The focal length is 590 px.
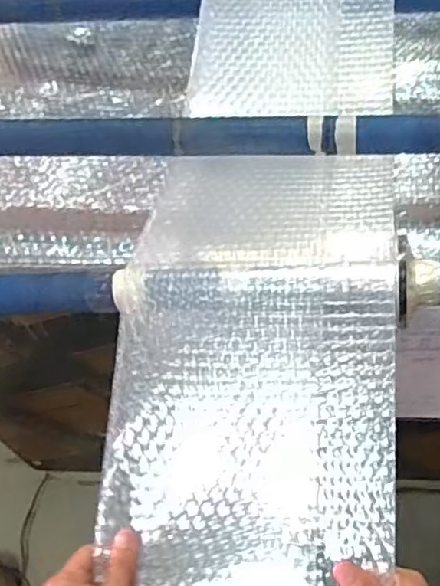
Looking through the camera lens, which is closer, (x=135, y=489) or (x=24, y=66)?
(x=135, y=489)

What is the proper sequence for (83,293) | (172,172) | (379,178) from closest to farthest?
(83,293), (379,178), (172,172)

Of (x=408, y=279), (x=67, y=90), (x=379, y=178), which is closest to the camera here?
(x=408, y=279)

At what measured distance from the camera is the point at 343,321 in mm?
472

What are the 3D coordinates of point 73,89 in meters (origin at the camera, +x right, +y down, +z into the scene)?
(-0.184, -0.259, 0.906)

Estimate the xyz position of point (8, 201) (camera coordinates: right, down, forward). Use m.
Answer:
(-0.237, -0.096, 0.776)

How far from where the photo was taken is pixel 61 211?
755 mm

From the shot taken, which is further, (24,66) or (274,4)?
(24,66)

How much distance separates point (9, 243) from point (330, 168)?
0.369 metres

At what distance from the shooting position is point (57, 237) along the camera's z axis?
726 millimetres

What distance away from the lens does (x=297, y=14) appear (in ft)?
2.487

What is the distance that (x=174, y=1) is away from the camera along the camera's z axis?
3.447 feet

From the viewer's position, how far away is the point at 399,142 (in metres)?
0.608

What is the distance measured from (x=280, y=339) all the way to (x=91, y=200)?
0.366m

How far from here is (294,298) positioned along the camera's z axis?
49.1 centimetres

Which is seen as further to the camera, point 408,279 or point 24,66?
point 24,66

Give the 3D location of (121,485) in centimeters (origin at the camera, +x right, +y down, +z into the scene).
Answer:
(-7.5, 15.1, 45.8)

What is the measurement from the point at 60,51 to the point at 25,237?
361 millimetres

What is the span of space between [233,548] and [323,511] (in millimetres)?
75

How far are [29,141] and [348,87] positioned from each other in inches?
13.46

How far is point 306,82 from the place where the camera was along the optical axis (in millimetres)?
700

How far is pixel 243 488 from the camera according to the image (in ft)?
1.462

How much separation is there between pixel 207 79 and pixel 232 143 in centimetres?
11.0
